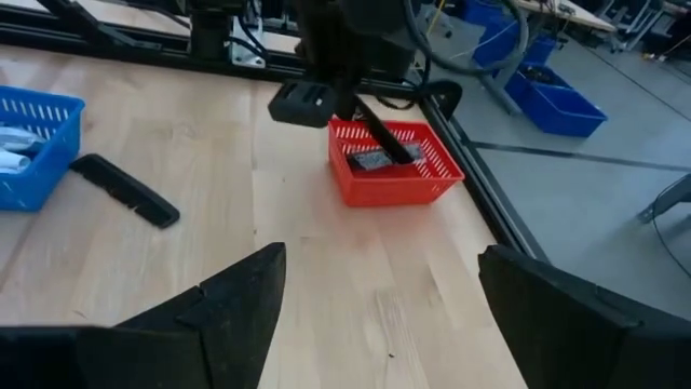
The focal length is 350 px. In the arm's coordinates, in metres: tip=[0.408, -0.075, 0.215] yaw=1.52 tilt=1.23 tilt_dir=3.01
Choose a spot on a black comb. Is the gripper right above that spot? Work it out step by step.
Black comb: at (102, 173)
Going straight down, the gripper lands: below the image
Offset right in the image ≈ -0.221 m
Offset up in the image ≈ 0.206 m
Image right, in the arm's axes = (cos(yaw), sin(yaw)) = (cos(1.52), sin(1.52)) = (0.051, 0.999)
Image up, in the arm's axes = (-sin(yaw), cos(yaw)) = (-0.999, 0.051)
Move = offset right × image right + offset up × image up = -0.221 × (0.051, 0.999) + 0.206 × (-0.999, 0.051) = (-0.217, -0.210) m
Target = tip + move = (0.408, -0.075) + (-0.217, -0.210) = (0.191, -0.285) m
Length of the move = √((-0.217)² + (-0.210)²) = 0.302 m
Lined up (within 0.02 m)? 0.302 ≥ 0.02, so no
